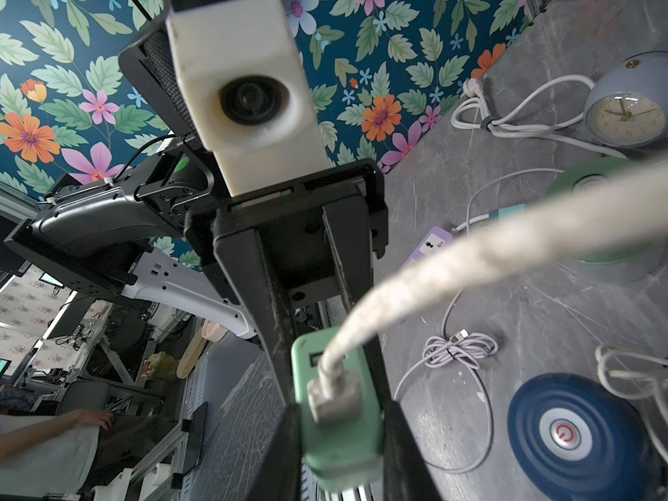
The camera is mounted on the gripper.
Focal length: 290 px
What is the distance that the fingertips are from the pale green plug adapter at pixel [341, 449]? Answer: 1.8 cm
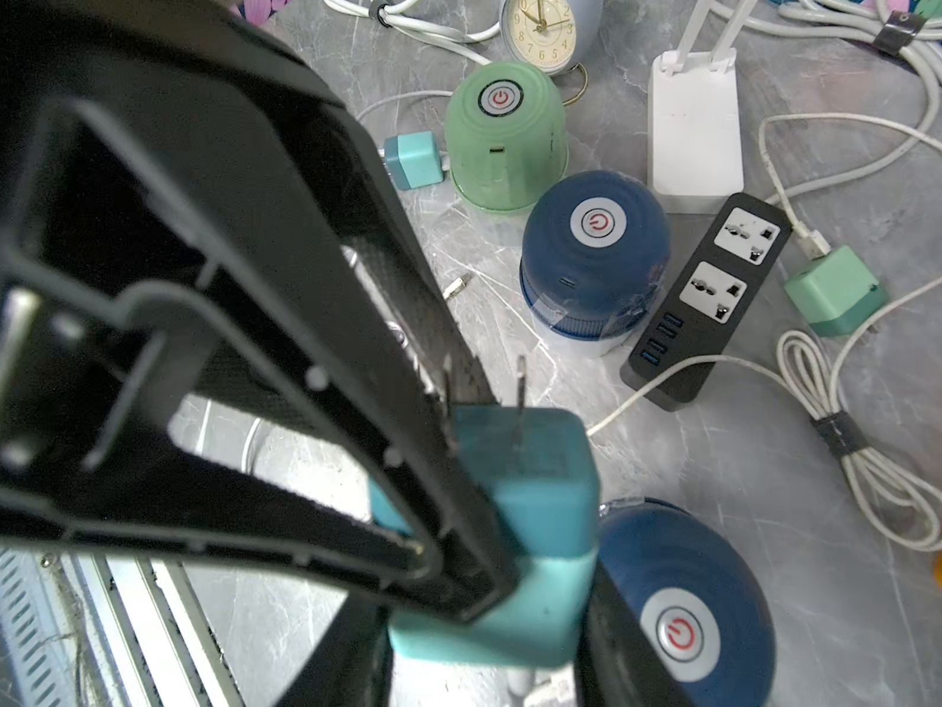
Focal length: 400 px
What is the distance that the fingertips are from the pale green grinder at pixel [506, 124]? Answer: 24.1 cm
